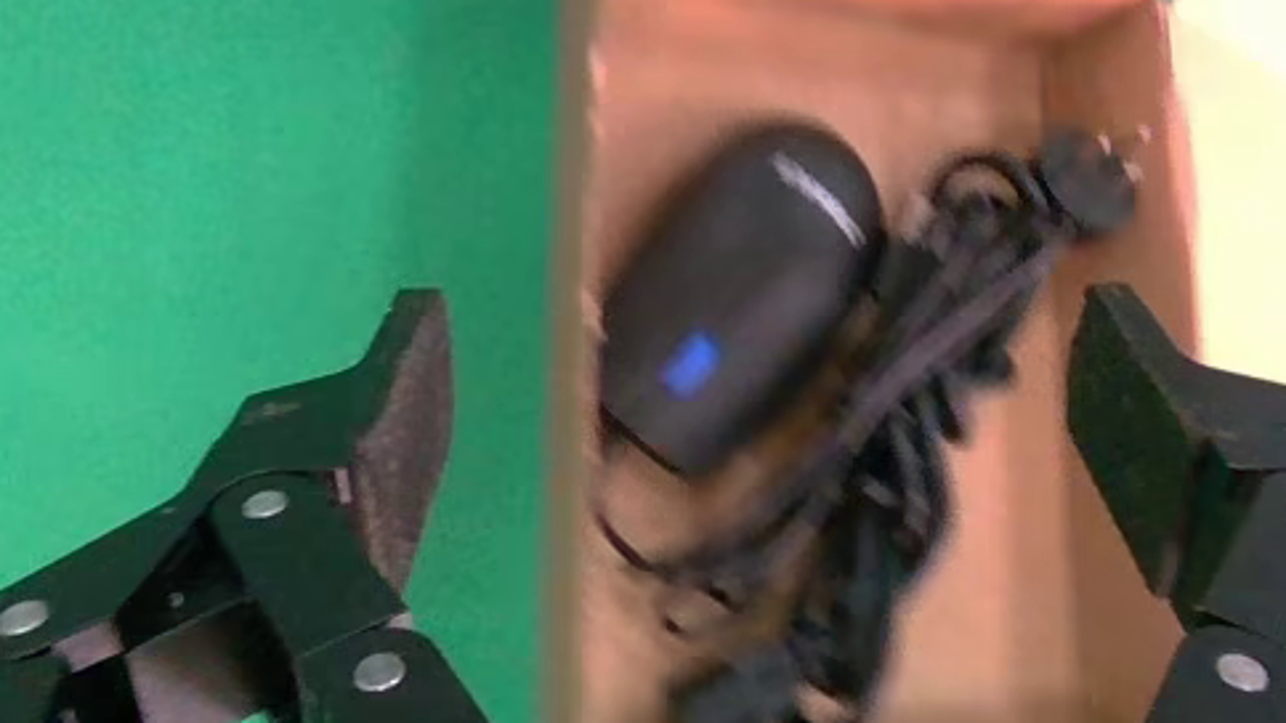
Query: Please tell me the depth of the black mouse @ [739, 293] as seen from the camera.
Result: 303 mm
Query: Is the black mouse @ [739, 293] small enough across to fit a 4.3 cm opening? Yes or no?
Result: no
